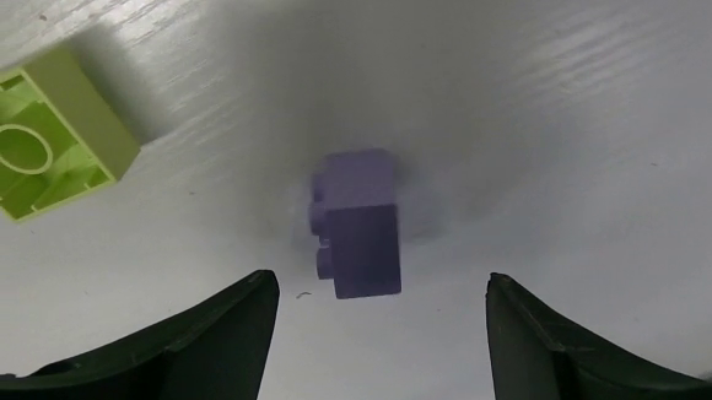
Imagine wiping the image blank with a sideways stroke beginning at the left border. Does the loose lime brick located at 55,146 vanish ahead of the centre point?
yes
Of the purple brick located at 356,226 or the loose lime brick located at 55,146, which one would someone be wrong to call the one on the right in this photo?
the loose lime brick
